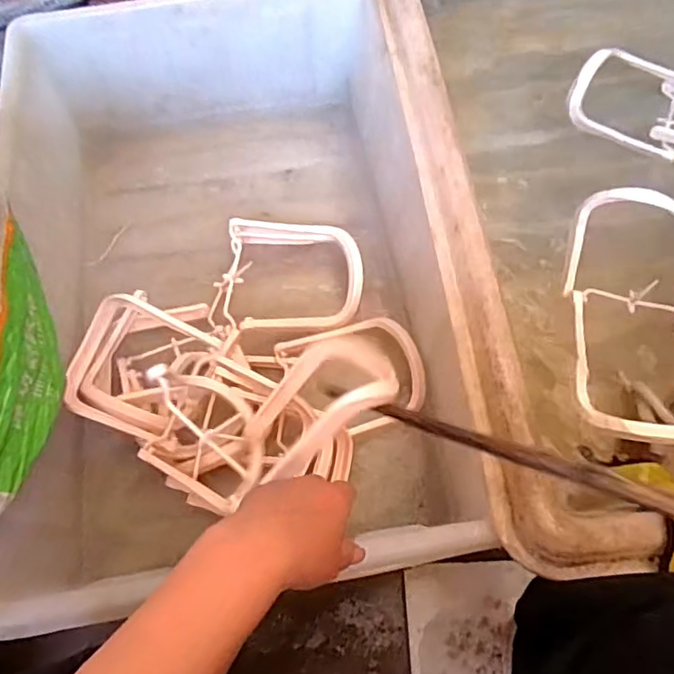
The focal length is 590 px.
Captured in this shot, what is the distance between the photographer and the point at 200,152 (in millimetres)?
1013

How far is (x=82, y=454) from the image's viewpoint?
0.772 metres

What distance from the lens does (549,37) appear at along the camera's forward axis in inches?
41.50

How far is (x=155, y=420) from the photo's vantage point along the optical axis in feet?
2.414

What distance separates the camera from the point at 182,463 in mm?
784

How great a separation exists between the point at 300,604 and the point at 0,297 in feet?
1.688

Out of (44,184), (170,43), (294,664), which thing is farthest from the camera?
(170,43)

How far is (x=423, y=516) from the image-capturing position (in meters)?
0.793

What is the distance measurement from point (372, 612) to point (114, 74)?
2.880 feet

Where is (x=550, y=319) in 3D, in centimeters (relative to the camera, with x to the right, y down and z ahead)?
(26.0, -2.1, 72.5)

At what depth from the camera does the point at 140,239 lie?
0.964 metres

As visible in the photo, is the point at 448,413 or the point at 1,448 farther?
the point at 448,413

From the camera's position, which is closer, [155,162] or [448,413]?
[448,413]

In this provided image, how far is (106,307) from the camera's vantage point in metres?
0.768

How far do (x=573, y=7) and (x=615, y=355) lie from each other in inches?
24.57

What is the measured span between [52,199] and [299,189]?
374 mm

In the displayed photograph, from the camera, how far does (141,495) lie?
85.0cm

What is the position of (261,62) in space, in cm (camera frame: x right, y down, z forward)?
(-12.6, -45.4, 98.0)

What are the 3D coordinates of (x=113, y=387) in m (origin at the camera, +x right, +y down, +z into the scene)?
(-0.321, 0.073, 0.830)

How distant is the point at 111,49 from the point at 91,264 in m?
0.329

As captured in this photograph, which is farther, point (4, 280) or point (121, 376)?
point (121, 376)

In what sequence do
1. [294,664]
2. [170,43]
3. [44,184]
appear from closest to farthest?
[294,664] → [44,184] → [170,43]

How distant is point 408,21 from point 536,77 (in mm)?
266
